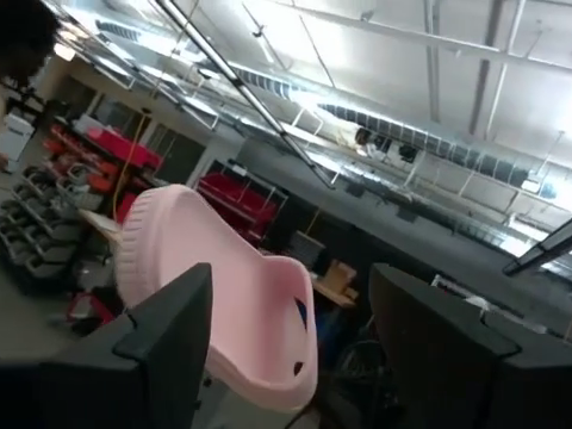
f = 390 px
Looking through the camera, the point at x=378, y=305 is about 0.3 feet away.
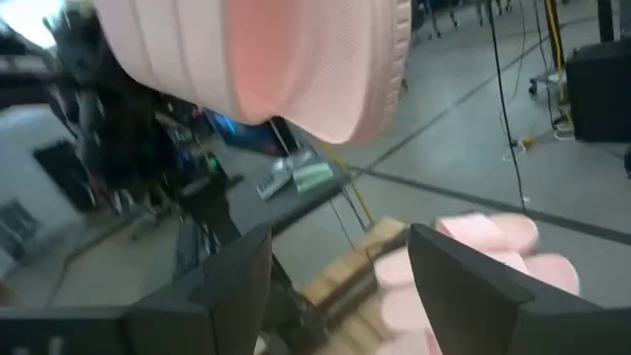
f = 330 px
Looking through the camera, the point at x=490, y=335 is about 0.2 feet away.
